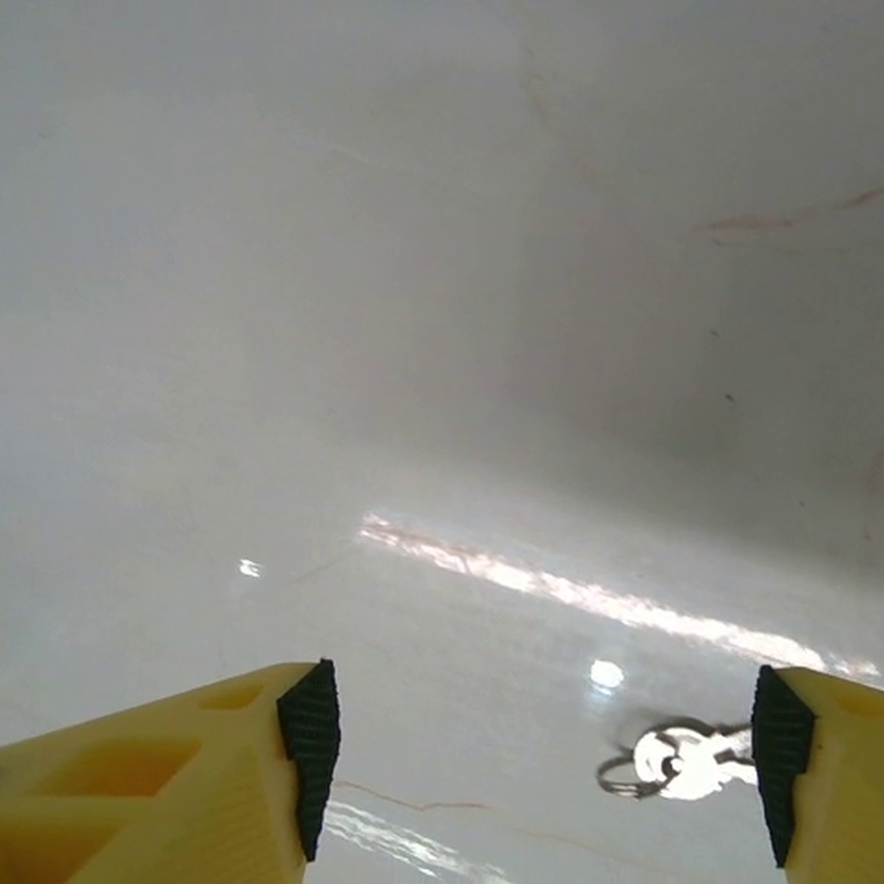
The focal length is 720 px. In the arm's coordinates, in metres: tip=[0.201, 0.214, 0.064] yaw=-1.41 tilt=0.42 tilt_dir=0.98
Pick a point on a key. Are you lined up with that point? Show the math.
Key: at (687, 759)
Going straight down, the gripper lands at: (623, 571)
Gap right in the picture ≈ 0.014 m
Gap up in the picture ≈ -0.038 m
Picture right, in the arm's axes = (cos(yaw), sin(yaw)) = (cos(-1.41), sin(-1.41)) = (0.160, -0.987)
Picture up, in the arm's axes = (-sin(yaw), cos(yaw)) = (0.987, 0.160)
Move = gap right × picture right + gap up × picture up = 0.014 × (0.160, -0.987) + (-0.038) × (0.987, 0.160) = (-0.035, -0.020) m
Target = tip + move = (0.201, 0.214) + (-0.035, -0.020) = (0.166, 0.194) m
Length of the move = √((-0.035)² + (-0.020)²) = 0.040 m
Lined up (within 0.02 m)? 0.040 ≥ 0.02, so no
